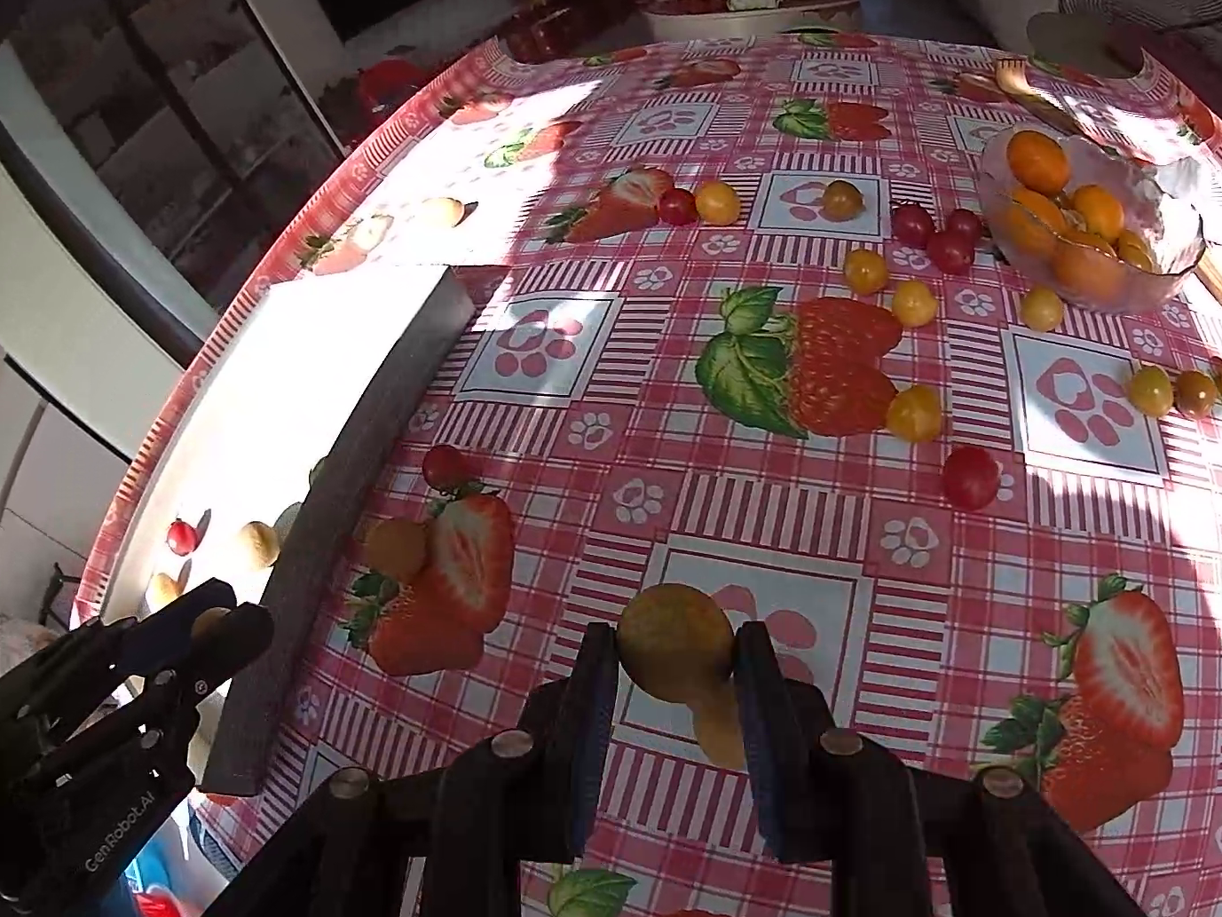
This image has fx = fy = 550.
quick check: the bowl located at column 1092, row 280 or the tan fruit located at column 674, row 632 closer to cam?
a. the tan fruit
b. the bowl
a
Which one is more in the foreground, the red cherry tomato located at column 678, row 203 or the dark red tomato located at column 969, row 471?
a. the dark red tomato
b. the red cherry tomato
a
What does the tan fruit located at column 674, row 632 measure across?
1.0 inches
